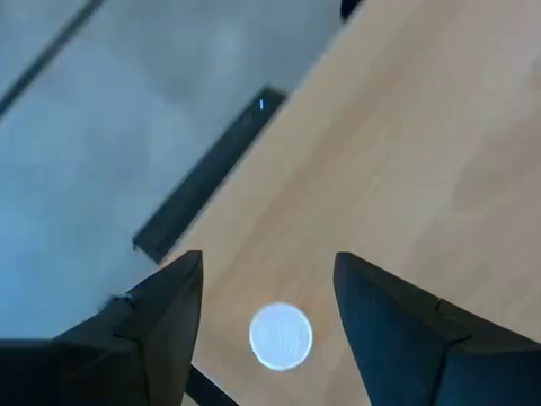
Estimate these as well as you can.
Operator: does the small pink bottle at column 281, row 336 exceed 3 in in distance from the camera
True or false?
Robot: true
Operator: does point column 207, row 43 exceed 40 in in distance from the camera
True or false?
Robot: true
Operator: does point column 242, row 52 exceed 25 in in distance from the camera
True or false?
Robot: true
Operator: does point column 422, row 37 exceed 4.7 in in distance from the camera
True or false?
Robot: true
